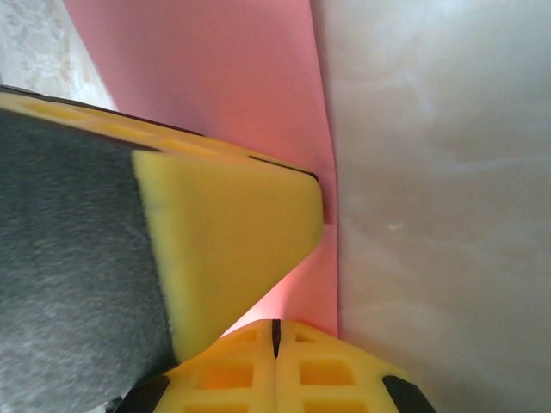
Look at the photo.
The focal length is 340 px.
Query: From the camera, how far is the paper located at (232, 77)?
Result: about 9.2 cm
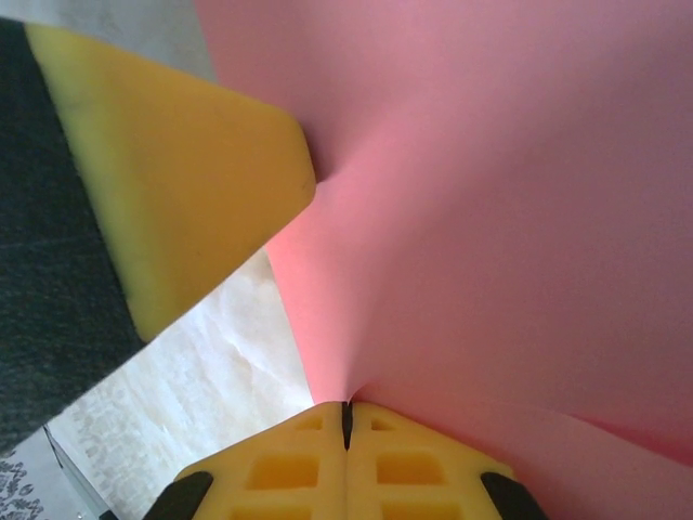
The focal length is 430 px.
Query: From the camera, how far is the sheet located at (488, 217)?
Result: about 5.9 cm
